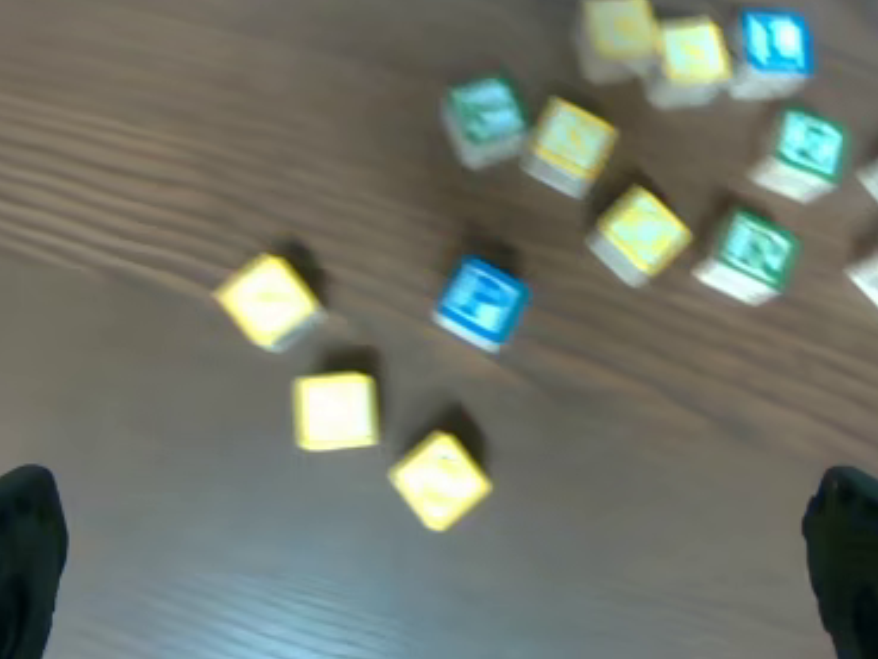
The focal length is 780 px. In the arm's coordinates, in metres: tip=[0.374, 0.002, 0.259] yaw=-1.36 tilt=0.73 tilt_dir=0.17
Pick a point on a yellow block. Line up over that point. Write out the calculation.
Yellow block: pixel (336, 396)
Going straight down, the gripper lands at: (403, 476)
Offset right in the picture ≈ -0.030 m
Offset up in the picture ≈ 0.034 m
Picture right, in the arm's axes = (cos(yaw), sin(yaw)) = (cos(-1.36), sin(-1.36)) = (0.209, -0.978)
Picture up, in the arm's axes = (-sin(yaw), cos(yaw)) = (0.978, 0.209)
Move = offset right · picture right + offset up · picture up = -0.030 · (0.209, -0.978) + 0.034 · (0.978, 0.209) = (0.027, 0.036) m
Goal = tip + move = (0.374, 0.002) + (0.027, 0.036) = (0.401, 0.038) m
Length of the move = √(0.027² + 0.036²) = 0.045 m
Lined up to begin with (within 0.02 m)? 0.045 ≥ 0.02, so no
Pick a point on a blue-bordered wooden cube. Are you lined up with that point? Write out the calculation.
Blue-bordered wooden cube: pixel (484, 300)
Going straight down, the gripper lands at: (403, 476)
Offset right in the picture ≈ 0.035 m
Offset up in the picture ≈ 0.075 m
Picture right, in the arm's axes = (cos(yaw), sin(yaw)) = (cos(-1.36), sin(-1.36)) = (0.209, -0.978)
Picture up, in the arm's axes = (-sin(yaw), cos(yaw)) = (0.978, 0.209)
Move = offset right · picture right + offset up · picture up = 0.035 · (0.209, -0.978) + 0.075 · (0.978, 0.209) = (0.081, -0.019) m
Goal = tip + move = (0.374, 0.002) + (0.081, -0.019) = (0.455, -0.017) m
Length of the move = √(0.081² + (-0.019)²) = 0.083 m
Lined up (within 0.02 m)? 0.083 ≥ 0.02, so no
